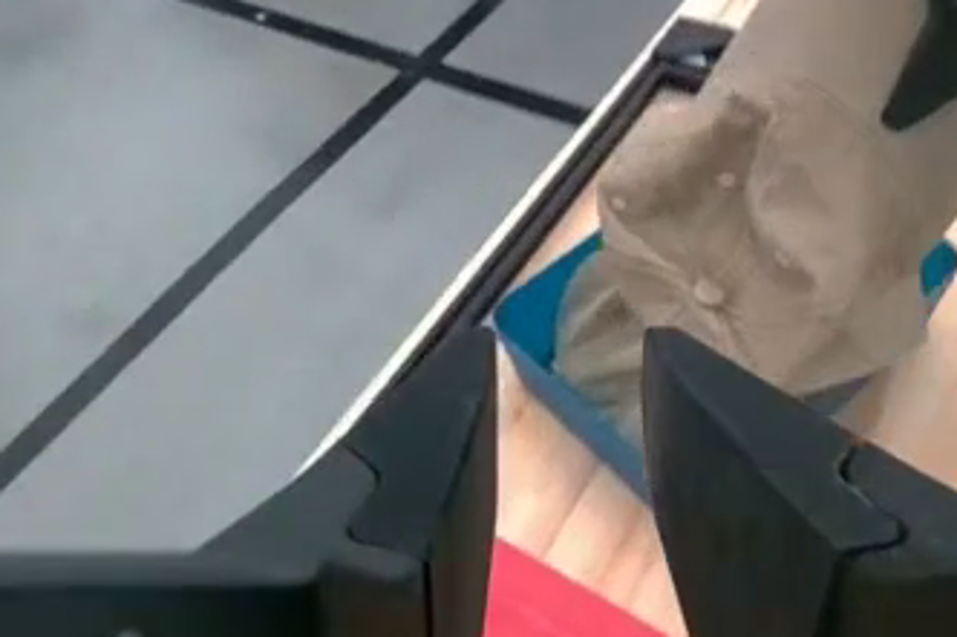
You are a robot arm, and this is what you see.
**Question:** how far sideways is the hat at (x=799, y=180) from the tool tip
Tell me briefly.
**Answer:** Probably 14.0 centimeters to the right.

**Question:** How far is it, along the gripper's heading, from the fingertips to the hat at (x=799, y=180)? Tell me briefly.
**Answer:** 33.6 centimeters in the pointing direction.

